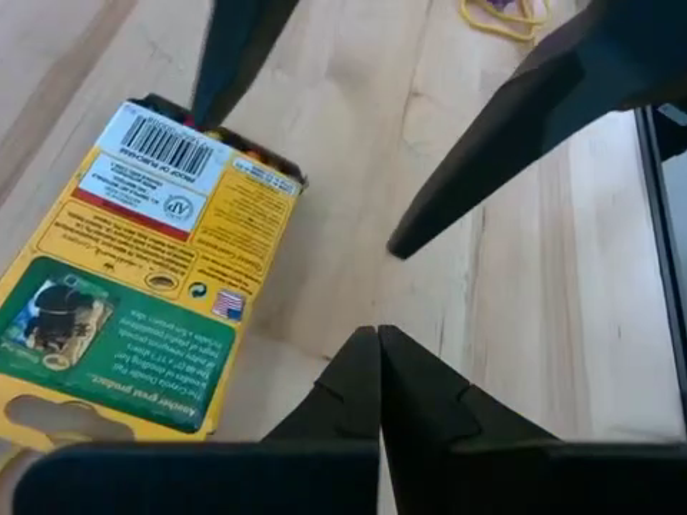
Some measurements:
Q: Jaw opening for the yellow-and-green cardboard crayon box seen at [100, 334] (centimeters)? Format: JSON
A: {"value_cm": 7.0}
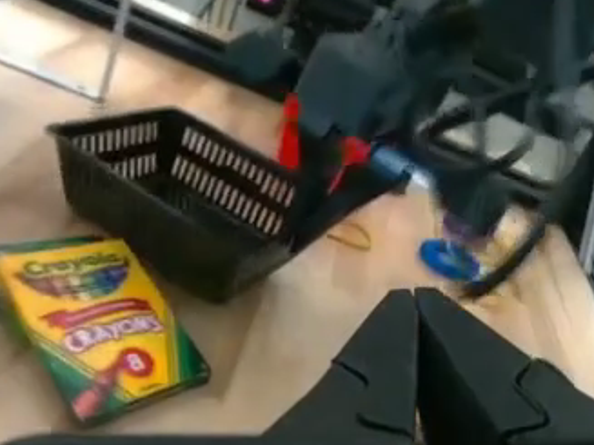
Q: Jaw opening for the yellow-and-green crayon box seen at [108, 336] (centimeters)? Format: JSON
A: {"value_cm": 6.9}
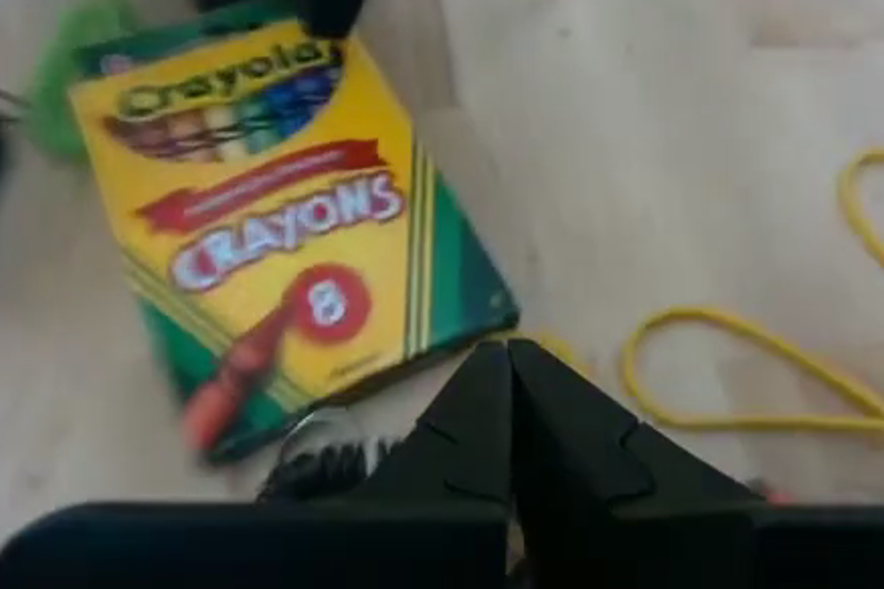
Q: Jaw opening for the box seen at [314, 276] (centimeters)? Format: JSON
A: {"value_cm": 6.9}
